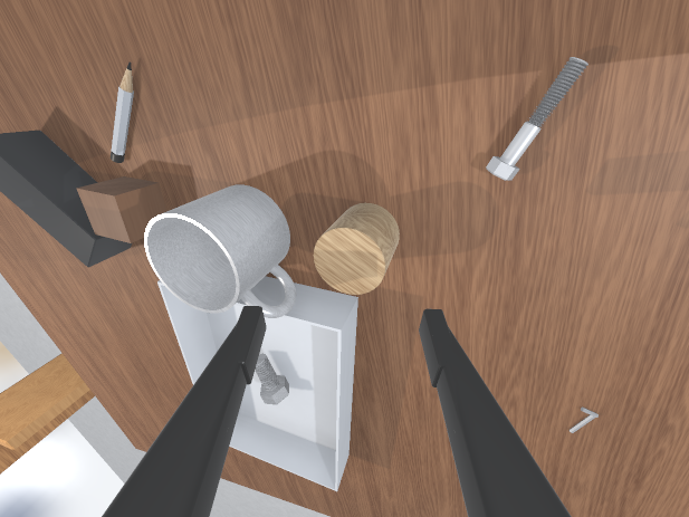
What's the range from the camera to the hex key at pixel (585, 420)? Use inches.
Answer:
Roughly 10.2 inches from the viewpoint.
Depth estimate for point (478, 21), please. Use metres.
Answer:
The depth is 0.165 metres.
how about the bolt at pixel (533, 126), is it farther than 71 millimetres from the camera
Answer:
Yes
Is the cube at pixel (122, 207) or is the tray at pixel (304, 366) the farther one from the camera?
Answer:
That's the tray.
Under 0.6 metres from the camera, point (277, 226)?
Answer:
Yes
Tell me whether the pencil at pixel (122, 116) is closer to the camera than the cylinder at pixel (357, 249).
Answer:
No
